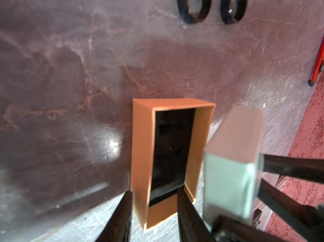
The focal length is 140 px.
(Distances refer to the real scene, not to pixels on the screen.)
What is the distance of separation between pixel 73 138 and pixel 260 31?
190mm

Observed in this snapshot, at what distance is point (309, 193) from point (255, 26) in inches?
23.68

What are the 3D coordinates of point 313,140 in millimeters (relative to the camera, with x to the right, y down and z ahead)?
(465, 56, 445)

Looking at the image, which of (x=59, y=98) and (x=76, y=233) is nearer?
(x=59, y=98)

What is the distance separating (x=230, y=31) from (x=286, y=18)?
0.357 feet

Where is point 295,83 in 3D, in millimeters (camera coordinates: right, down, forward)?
(238, -63, 256)

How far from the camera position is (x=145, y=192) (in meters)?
0.084

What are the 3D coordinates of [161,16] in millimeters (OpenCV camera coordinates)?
(0, -57, 79)

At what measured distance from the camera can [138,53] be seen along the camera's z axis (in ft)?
0.254

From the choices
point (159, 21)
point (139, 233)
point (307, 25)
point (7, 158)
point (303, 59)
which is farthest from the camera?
point (303, 59)

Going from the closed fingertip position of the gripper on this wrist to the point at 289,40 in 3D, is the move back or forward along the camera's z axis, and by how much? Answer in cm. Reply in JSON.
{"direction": "forward", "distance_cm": 9.3}

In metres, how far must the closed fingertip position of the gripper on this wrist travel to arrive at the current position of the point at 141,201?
0.010

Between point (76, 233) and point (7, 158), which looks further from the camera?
point (76, 233)

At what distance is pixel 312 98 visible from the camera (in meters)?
0.435

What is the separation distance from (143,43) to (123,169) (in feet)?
0.254

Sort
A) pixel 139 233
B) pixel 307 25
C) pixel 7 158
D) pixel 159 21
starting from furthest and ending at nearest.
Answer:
1. pixel 307 25
2. pixel 139 233
3. pixel 159 21
4. pixel 7 158

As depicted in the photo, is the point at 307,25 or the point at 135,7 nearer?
the point at 135,7

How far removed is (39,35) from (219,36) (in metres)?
0.116

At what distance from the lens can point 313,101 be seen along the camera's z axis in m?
0.436

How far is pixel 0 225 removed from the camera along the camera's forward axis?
62mm

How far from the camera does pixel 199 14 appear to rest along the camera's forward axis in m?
0.094

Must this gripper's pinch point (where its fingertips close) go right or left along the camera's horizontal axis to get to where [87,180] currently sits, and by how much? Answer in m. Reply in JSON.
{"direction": "left", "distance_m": 0.041}

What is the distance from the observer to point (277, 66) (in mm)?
192

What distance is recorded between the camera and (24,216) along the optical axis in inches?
2.64

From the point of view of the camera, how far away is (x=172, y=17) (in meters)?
0.083

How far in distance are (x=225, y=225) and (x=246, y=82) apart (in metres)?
0.143

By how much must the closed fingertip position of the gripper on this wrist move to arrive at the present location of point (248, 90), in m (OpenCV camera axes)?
(0.105, -0.084, 0.069)
